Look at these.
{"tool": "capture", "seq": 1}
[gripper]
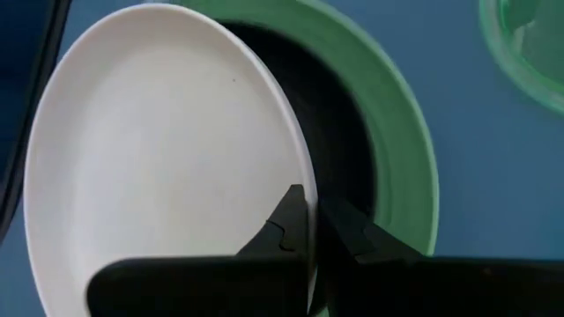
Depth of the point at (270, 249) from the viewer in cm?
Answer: 6.1 cm
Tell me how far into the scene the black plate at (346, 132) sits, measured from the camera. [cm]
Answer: 17.2 cm
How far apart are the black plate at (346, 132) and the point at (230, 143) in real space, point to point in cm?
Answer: 7.8 cm
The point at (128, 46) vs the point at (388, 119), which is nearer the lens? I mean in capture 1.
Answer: The point at (128, 46)
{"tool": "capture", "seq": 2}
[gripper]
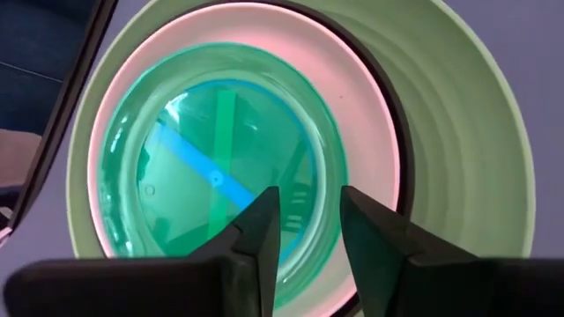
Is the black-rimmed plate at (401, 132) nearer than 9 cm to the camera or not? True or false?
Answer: False
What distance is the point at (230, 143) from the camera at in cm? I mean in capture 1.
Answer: 12.4 cm
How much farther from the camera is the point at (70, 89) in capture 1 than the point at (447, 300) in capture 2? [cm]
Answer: 9.9 cm
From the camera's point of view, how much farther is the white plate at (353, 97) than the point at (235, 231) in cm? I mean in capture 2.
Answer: 6.9 cm
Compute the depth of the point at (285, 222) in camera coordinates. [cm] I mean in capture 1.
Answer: 7.5 cm
